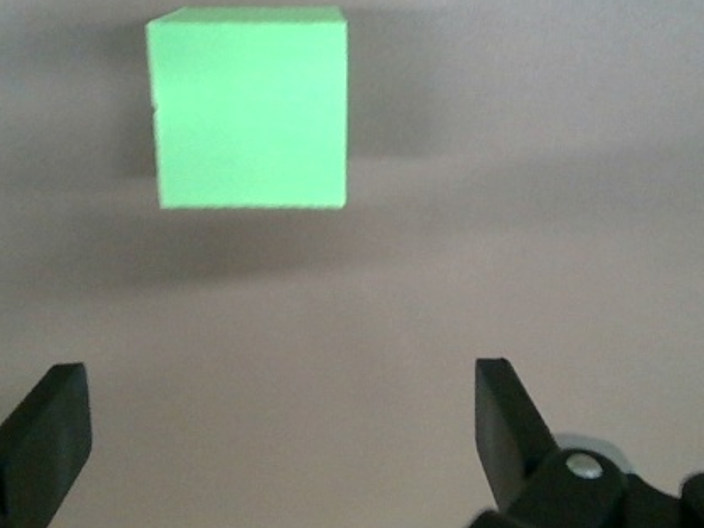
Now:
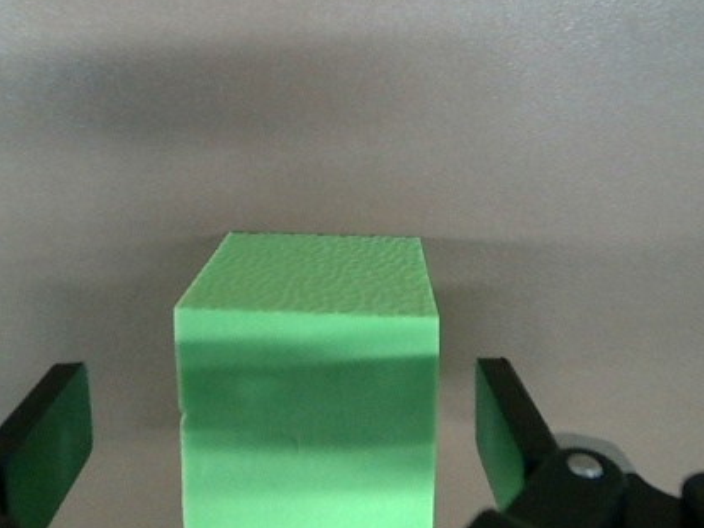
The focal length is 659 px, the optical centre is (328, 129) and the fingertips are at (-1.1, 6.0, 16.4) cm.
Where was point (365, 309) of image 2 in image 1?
[294, 19]
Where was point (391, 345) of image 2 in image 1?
[313, 43]
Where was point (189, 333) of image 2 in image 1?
[159, 39]
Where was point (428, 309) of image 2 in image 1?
[338, 18]
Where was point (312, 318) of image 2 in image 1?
[252, 27]
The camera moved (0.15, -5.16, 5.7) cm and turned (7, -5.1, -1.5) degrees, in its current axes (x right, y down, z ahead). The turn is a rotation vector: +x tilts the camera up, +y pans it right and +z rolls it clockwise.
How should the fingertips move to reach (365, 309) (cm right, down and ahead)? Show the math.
Match in image 1: (294, 19)
Lens distortion: small
Without the rotation = (294, 19) rotated by (-7, 5.1, 1.5) degrees = (355, 100)
Shift in y = 100 - 309 = -209 px
Pixels from centre = 100 - 129 = -29 px
Depth = (focal length * move down - pixels from centre * move ahead) / shift = (659 * (-5.16) - (-29) * 5.7) / (-209) = (-3400.44 - (-165.3)) / (-209) = -3235.14 / (-209) = 15.5 cm
Right of the camera = (x - centre x) * depth / focal length = (365 - 328) * 15.5 / 659 = 0.9 cm
Down from the camera = (y - centre y) * depth / focal length = (309 - 129) * 15.5 / 659 = 4.2 cm
From the fingertips = (right, down, depth) - fingertips = (0.9, 4.2, 15.5) - (-1.1, 6.0, 16.4) = (2.0, -1.8, -0.9) cm
Between the fingers? maybe
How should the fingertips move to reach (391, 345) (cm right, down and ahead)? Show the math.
Match in image 1: (313, 43)
Lens distortion: small
Without the rotation = (313, 43) rotated by (-7, 5.1, 1.5) degrees = (373, 124)
Shift in y = 124 - 345 = -221 px
Pixels from centre = 124 - 129 = -5 px
Depth = (focal length * move down - pixels from centre * move ahead) / shift = (659 * (-5.16) - (-5) * 5.7) / (-221) = (-3400.44 - (-28.5)) / (-221) = -3371.94 / (-221) = 15.3 cm
Right of the camera = (x - centre x) * depth / focal length = (391 - 328) * 15.3 / 659 = 1.5 cm
Down from the camera = (y - centre y) * depth / focal length = (345 - 129) * 15.3 / 659 = 5.0 cm
From the fingertips = (right, down, depth) - fingertips = (1.5, 5.0, 15.3) - (-1.1, 6.0, 16.4) = (2.6, -1.0, -1.1) cm
Between the fingers? maybe
